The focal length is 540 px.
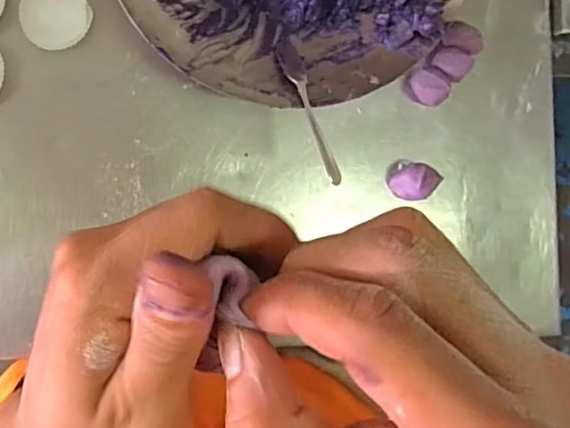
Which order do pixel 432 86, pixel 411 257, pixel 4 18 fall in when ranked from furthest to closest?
pixel 432 86 → pixel 4 18 → pixel 411 257

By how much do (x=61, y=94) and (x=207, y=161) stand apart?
0.469 ft

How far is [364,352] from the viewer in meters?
0.134

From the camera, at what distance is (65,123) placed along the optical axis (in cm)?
44.0

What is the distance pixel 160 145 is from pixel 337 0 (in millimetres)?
200

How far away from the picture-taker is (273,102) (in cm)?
43.3

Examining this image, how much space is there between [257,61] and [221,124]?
7.2 centimetres

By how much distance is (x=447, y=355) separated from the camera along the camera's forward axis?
13.5 cm

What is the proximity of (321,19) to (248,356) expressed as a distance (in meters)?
0.374

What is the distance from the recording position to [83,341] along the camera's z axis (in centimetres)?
15.0

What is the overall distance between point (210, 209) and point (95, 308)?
0.139 feet

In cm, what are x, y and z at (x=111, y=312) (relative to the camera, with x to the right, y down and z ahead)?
(-5.0, 2.7, 15.1)

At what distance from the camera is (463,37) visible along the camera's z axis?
510 millimetres

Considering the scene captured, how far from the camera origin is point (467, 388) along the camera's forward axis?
132 millimetres

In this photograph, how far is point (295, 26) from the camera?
0.461 m

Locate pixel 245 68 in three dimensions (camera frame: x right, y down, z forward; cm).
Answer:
(-3.4, -12.2, 43.5)

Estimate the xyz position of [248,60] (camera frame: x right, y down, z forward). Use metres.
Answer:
(-0.032, -0.130, 0.439)

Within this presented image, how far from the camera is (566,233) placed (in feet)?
5.641

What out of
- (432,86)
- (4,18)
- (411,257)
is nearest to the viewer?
(411,257)

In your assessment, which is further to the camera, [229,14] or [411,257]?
[229,14]

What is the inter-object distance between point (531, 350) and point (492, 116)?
0.445 metres

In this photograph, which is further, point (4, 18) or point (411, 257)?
point (4, 18)

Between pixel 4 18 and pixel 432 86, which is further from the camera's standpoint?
pixel 432 86
